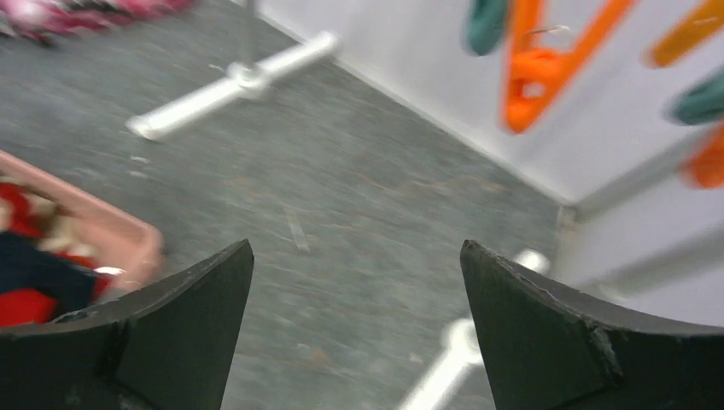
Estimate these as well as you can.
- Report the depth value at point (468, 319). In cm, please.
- Around 51.2 centimetres.
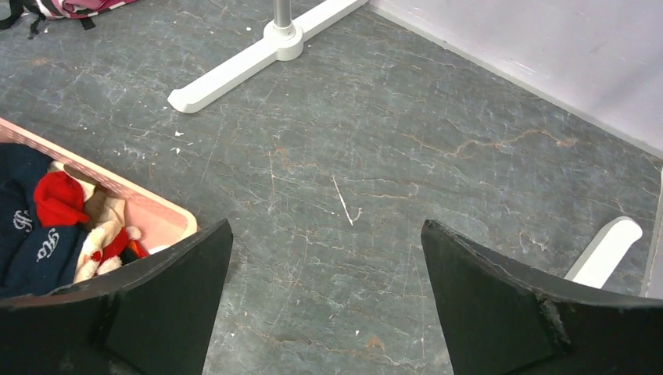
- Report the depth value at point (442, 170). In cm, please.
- Around 45.3 centimetres.
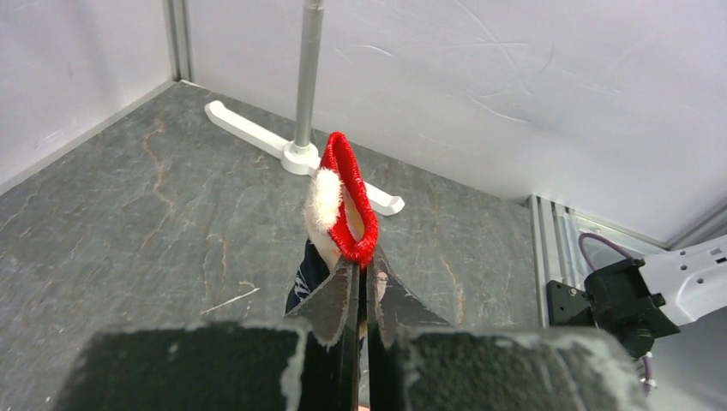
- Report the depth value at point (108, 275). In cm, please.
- Around 41.1 centimetres.
